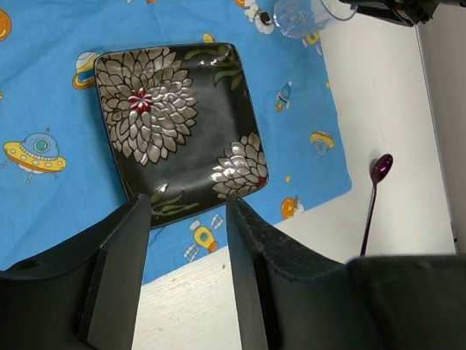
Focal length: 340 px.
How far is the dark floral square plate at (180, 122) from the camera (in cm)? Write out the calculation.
Real span ≈ 19.3 cm
Edges: (161, 47), (203, 210)
Span in the image = √((203 - 161)² + (210 - 47)²) = 168 px
Depth = focal length × real span / span in the image = 340 × 19.3 / 168 = 39.1 cm
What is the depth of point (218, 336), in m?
0.423
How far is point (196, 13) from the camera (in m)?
0.433
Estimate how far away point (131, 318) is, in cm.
11.3
